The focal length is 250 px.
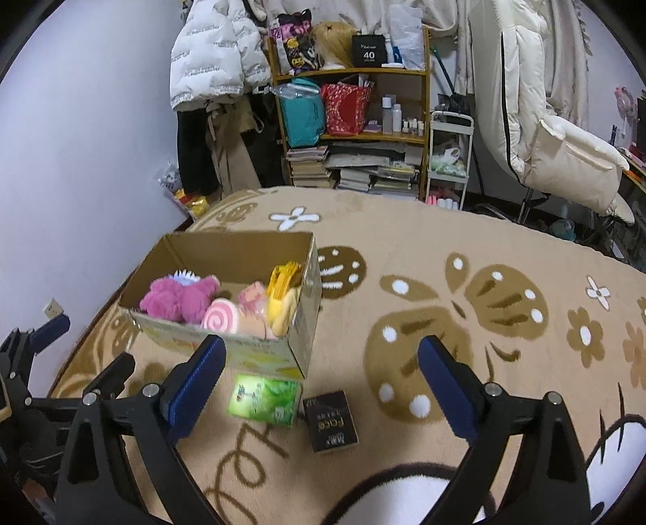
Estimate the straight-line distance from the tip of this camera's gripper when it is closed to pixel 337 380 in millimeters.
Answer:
173

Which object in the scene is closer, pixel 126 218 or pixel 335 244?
pixel 335 244

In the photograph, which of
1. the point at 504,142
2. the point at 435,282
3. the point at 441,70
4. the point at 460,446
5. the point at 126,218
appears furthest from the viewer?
the point at 126,218

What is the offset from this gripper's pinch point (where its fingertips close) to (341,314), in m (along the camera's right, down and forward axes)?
(0.025, 0.027, 0.210)

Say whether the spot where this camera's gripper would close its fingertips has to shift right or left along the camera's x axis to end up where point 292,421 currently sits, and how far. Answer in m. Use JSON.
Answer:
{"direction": "left", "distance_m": 0.032}

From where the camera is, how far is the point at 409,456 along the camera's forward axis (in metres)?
0.20

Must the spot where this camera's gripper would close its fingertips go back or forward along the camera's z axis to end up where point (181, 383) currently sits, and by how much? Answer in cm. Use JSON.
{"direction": "back", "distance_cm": 5.8}

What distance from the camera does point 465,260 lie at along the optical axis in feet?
1.27

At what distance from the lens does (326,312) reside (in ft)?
1.13

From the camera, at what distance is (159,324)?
22.6 centimetres

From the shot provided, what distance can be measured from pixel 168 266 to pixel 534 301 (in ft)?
1.98

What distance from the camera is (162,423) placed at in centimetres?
5.4

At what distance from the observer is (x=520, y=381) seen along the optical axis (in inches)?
8.71

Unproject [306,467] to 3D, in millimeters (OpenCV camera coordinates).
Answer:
(-16, 210, 200)

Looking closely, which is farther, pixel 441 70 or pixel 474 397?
pixel 441 70

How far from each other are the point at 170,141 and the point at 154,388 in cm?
142.5

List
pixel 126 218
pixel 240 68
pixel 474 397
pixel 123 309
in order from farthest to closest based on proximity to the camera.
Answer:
pixel 126 218
pixel 240 68
pixel 123 309
pixel 474 397

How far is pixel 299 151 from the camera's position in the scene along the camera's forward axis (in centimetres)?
110.5

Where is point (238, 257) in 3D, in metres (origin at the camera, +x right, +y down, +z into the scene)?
(-0.120, -0.015, 0.344)

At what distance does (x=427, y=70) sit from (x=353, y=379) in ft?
3.61

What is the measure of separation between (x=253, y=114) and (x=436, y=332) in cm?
124.4

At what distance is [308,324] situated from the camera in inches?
10.82

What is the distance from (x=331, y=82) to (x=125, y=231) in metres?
1.21

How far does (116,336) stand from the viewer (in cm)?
33.6

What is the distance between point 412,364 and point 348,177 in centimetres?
106.3

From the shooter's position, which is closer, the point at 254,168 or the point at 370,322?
the point at 370,322

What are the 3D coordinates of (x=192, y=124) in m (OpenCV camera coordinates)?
(-0.582, -0.646, 0.876)
